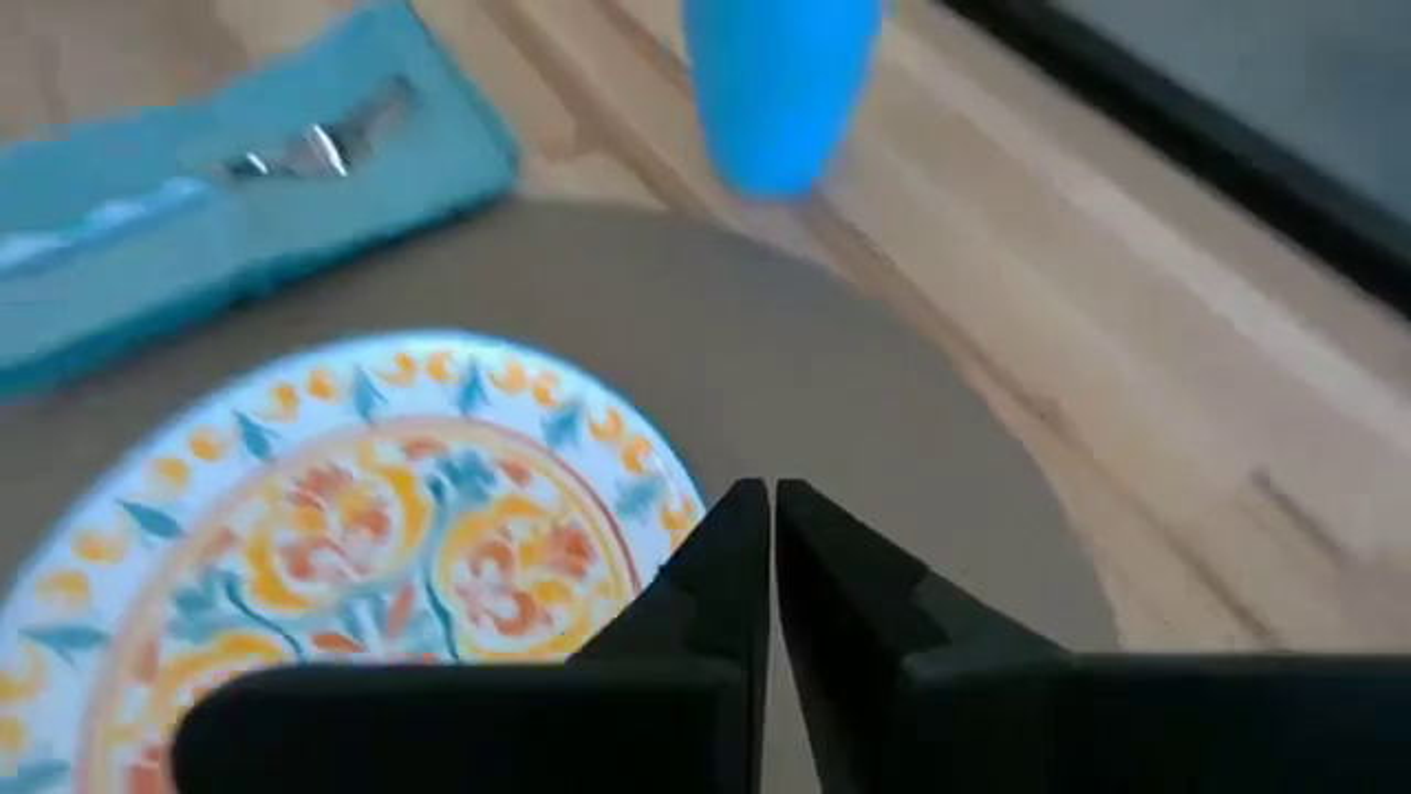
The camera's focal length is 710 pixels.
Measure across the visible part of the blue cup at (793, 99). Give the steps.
Actual size ≈ 6.0 cm
Endpoints: (697, 99), (856, 99)
Size in pixels = 856 − 697 = 159 px
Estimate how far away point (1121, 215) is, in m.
0.30
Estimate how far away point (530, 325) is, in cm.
26.7
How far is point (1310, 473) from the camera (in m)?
0.24
